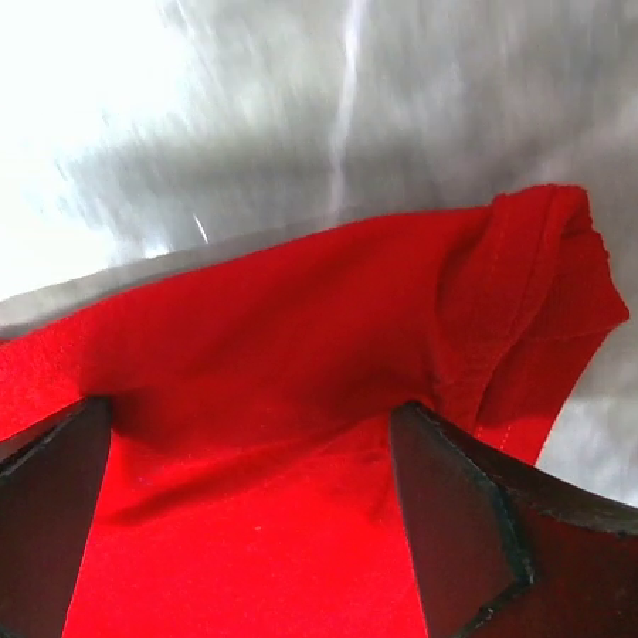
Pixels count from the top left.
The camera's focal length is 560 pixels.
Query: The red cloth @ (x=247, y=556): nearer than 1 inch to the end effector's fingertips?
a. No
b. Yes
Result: a
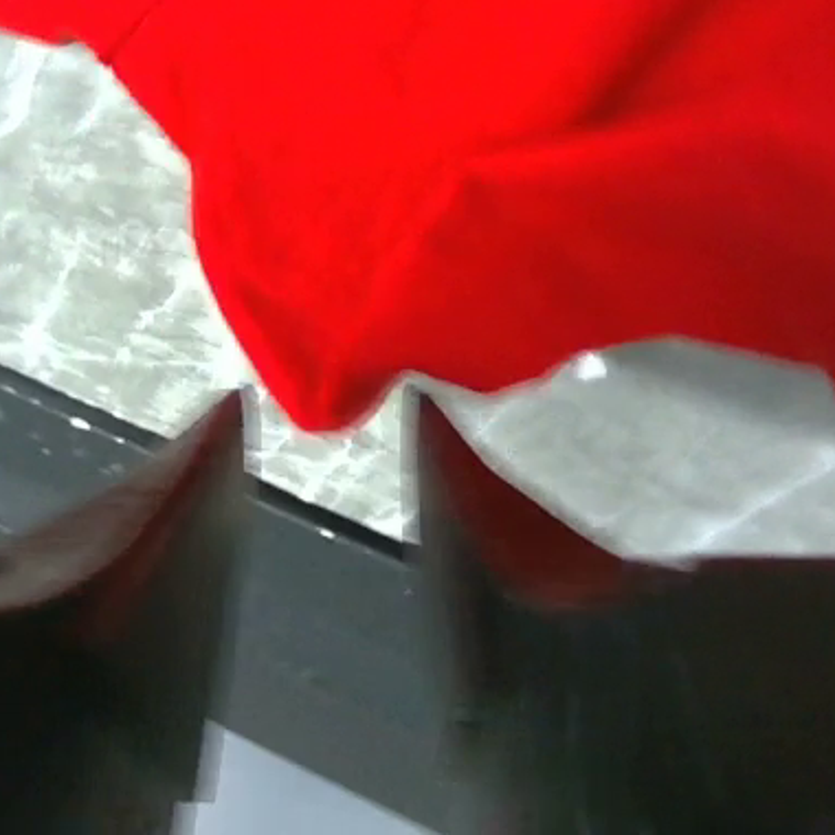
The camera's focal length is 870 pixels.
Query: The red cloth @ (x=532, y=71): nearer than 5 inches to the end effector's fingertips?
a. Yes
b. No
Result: a
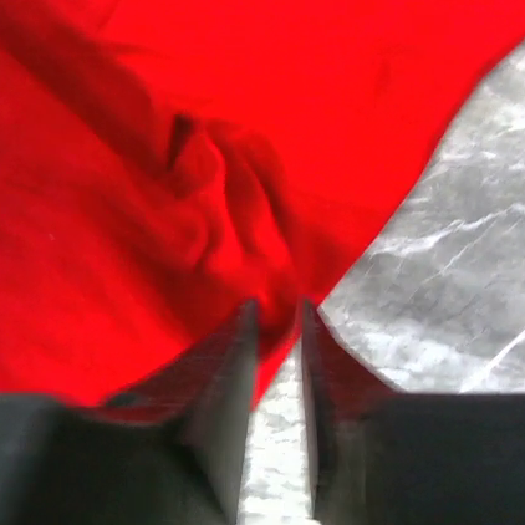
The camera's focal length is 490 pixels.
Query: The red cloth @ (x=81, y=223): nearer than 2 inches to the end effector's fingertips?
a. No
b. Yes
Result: a
